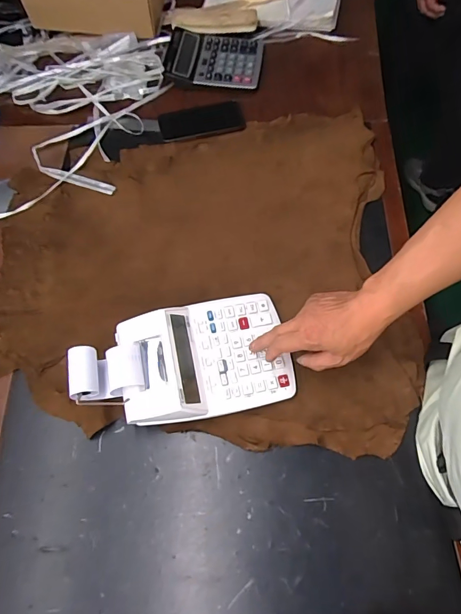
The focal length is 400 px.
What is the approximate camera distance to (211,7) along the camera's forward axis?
0.945 m

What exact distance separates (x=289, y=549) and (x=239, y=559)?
6.1cm

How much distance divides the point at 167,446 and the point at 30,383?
0.219 meters

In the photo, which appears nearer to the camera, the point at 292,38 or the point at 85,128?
the point at 85,128

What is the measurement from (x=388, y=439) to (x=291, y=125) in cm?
58.1

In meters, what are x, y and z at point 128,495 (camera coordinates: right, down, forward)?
(-0.130, 0.240, 0.498)

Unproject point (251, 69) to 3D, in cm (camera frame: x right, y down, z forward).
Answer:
(4.4, -48.5, 83.4)

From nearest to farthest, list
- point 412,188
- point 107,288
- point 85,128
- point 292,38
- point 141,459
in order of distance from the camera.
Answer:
point 141,459 < point 107,288 < point 85,128 < point 292,38 < point 412,188

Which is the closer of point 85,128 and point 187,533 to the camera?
point 187,533

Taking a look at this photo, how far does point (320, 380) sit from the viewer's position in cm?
54.0

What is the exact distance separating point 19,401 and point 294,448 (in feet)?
1.266

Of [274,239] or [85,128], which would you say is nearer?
[274,239]

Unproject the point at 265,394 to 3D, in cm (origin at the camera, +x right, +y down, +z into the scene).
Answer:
(4.5, 11.6, 51.4)

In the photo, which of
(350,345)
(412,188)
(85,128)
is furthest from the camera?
(412,188)

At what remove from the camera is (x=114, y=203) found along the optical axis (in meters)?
0.700

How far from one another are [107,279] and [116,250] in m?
0.054

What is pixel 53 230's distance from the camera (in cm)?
68.6

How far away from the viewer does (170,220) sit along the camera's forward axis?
2.219 feet

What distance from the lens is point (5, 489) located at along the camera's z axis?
0.508 metres

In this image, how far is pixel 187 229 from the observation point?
666 millimetres

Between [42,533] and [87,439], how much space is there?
0.119 metres

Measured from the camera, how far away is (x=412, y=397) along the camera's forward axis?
0.522 meters

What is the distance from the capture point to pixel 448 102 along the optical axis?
5.309 feet
